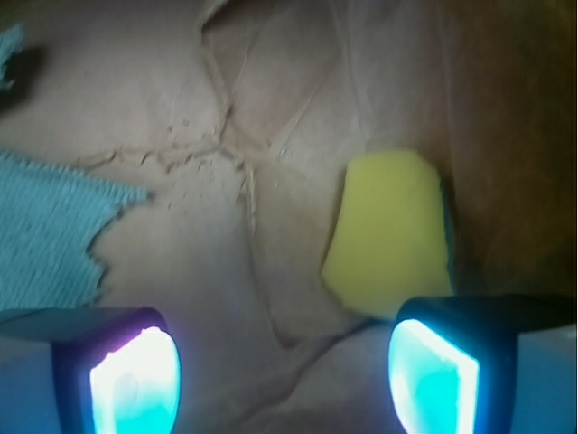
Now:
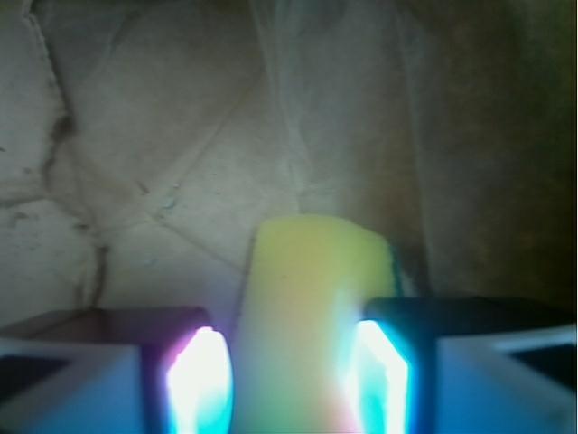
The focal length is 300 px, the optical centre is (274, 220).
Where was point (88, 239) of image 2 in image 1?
[243, 173]
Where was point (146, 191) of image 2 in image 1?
[270, 144]
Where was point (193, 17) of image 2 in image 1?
[292, 24]
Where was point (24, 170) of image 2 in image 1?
[202, 134]
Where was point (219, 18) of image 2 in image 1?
[309, 20]
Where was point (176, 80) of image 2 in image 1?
[284, 71]
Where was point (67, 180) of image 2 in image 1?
[227, 140]
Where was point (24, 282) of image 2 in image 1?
[209, 198]
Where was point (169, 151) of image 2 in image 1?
[282, 118]
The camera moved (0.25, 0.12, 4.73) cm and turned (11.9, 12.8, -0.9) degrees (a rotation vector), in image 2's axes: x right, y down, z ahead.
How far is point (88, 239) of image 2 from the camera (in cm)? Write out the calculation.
Same point in image 1: (243, 173)
Lens distortion: small
Without the rotation = (243, 173) rotated by (-11.9, -12.8, 0.9) degrees = (173, 234)
Disparity in x = 173 - 88 = 85 px
Pixels from centre = 173 - 274 = -101 px
Depth = (focal length × move right - pixels from centre × move ahead) / disparity = (300 × 0.25 - (-101) × 4.73) / 85 = (75 - (-477.73)) / 85 = 552.73 / 85 = 6.5 cm
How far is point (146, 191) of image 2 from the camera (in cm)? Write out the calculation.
Same point in image 1: (270, 144)
Lens distortion: small
Without the rotation = (270, 144) rotated by (-11.9, -12.8, 0.9) degrees = (203, 206)
Disparity in x = 203 - 146 = 57 px
Pixels from centre = 203 - 274 = -71 px
Depth = (focal length × move right - pixels from centre × move ahead) / disparity = (300 × 0.25 - (-71) × 4.73) / 57 = (75 - (-335.83)) / 57 = 410.83 / 57 = 7.2 cm
